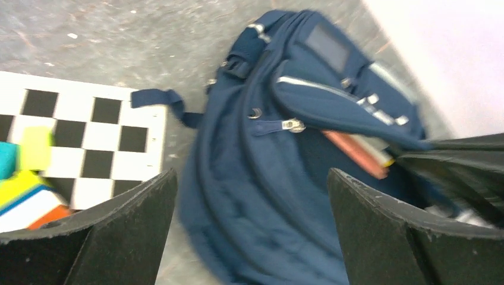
Fingertips to the bag near (299, 85), what's the distance (inches)? Number only.
5.2
Fingertips to the blue block, what's the distance (inches)? Number only.
11.6
